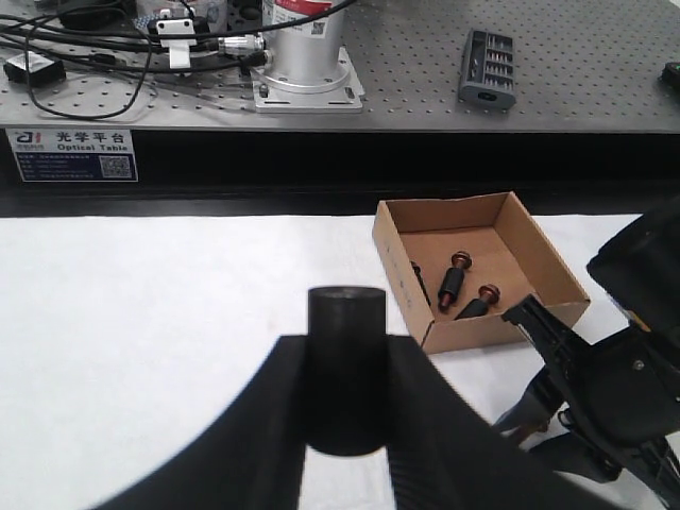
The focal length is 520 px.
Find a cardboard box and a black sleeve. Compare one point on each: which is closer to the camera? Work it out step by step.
Cardboard box: at (542, 250), depth ~ 50.1 cm
Black sleeve: at (345, 319), depth ~ 10.6 cm
Comparison: 10.6 < 50.1
Answer: black sleeve
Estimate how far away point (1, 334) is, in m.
0.416
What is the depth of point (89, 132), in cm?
54.3
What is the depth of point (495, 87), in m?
0.657
